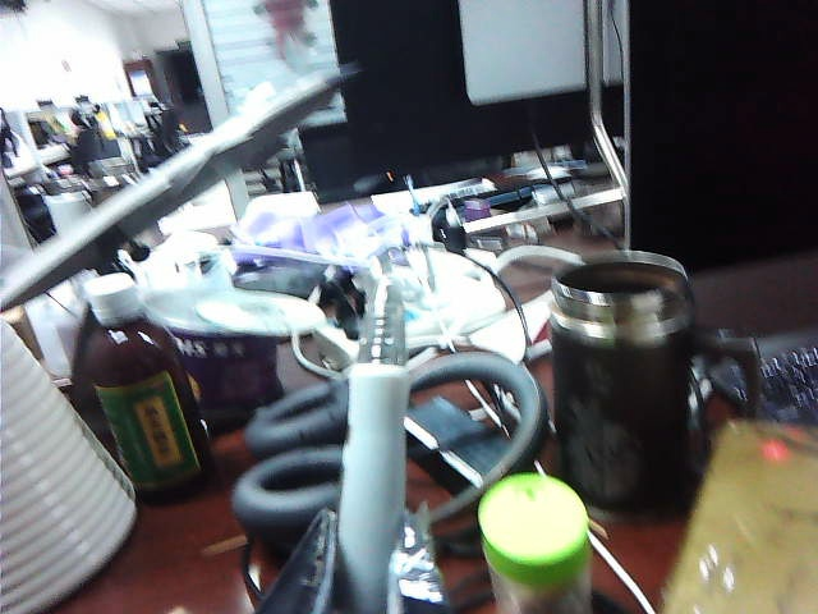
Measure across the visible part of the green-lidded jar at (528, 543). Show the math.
Actual span ≈ 4.9 cm
Endpoints: (482, 543), (589, 543)
Span in pixels = 589 - 482 = 107 px
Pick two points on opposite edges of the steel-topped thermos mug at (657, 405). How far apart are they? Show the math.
Actual span ≈ 16.0 cm
Endpoints: (650, 253), (663, 509)
Span in pixels = sqrt((663 - 650)^2 + (509 - 253)^2) = 256 px
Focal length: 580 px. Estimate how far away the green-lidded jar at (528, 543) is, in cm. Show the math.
Depth = focal length * actual span / span in pixels = 580 * 4.9 / 107 = 26.6 cm
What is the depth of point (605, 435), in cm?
34.7
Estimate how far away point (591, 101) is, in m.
0.851
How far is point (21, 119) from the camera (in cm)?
449.3
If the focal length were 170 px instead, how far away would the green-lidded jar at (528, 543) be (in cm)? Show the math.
Depth = focal length * actual span / span in pixels = 170 * 4.9 / 107 = 7.8 cm
